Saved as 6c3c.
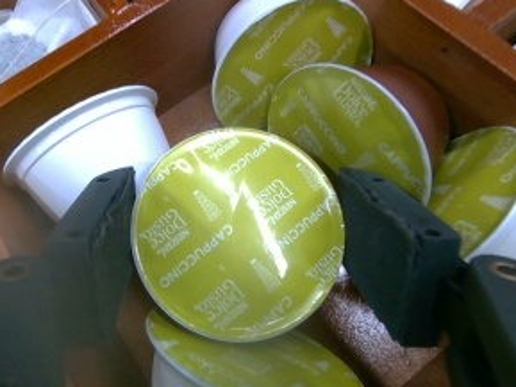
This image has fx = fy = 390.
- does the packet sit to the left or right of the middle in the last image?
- Left
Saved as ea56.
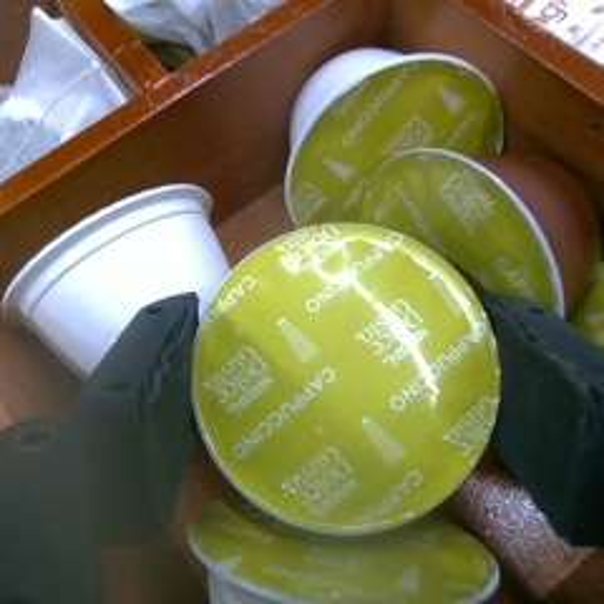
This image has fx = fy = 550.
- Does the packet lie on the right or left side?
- Left
